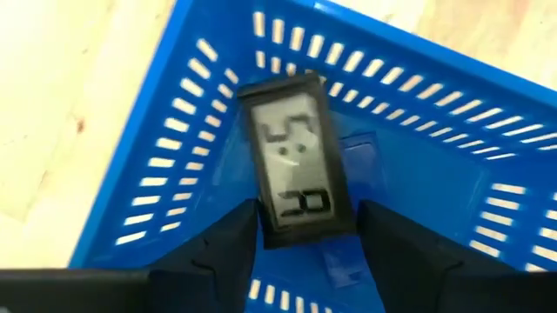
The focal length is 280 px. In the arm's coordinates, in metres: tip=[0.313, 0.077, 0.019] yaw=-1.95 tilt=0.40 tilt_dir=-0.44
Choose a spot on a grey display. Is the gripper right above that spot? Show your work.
Grey display: pixel (295, 165)
Going straight down, the gripper lands at: (306, 208)
Offset right in the image ≈ -0.005 m
Offset up in the image ≈ 0.016 m
Image right, in the arm's axes = (cos(yaw), sin(yaw)) = (cos(-1.95), sin(-1.95)) = (-0.370, -0.929)
Image up, in the arm's axes = (-sin(yaw), cos(yaw)) = (0.929, -0.370)
Move = offset right × image right + offset up × image up = -0.005 × (-0.370, -0.929) + 0.016 × (0.929, -0.370) = (0.017, -0.001) m
Target = tip + move = (0.313, 0.077) + (0.017, -0.001) = (0.330, 0.076) m
Length of the move = √(0.017² + (-0.001)²) = 0.017 m
Lined up (within 0.02 m)? 0.017 < 0.02, so yes
